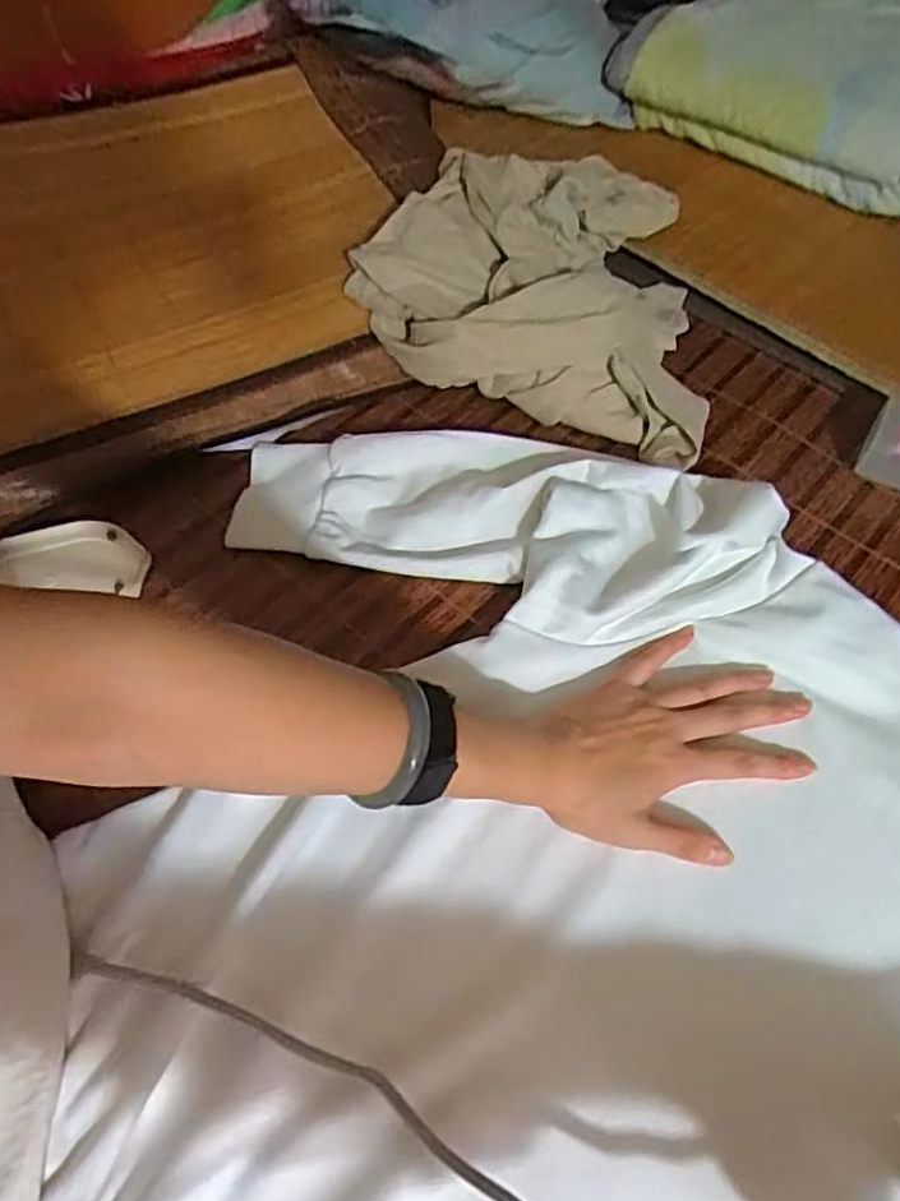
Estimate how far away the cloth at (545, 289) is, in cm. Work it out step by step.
Endpoints: (344, 289), (685, 291)
Real size ≈ 28.9 cm
Apparent size = √((685 - 344)² + (291 - 289)²) = 341 px
Focal length ≈ 760 px
Distance from the camera = focal length × real size / apparent size = 760 × 28.9 / 341 = 64.4 cm
